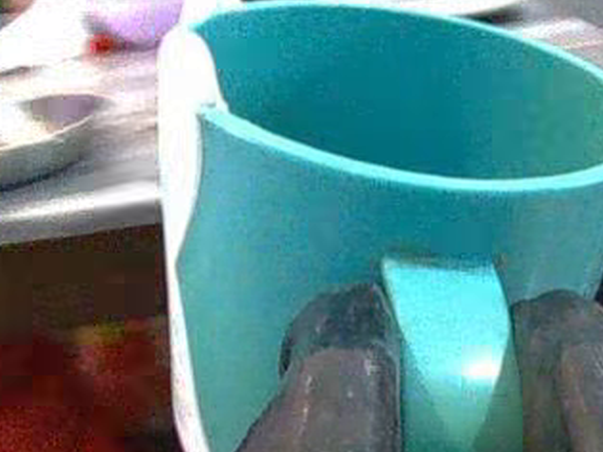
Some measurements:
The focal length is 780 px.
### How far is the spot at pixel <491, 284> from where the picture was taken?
around 93 mm

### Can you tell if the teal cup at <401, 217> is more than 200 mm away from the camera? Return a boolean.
false

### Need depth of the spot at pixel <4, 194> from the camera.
around 507 mm

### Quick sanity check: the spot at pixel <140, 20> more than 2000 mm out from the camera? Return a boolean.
false

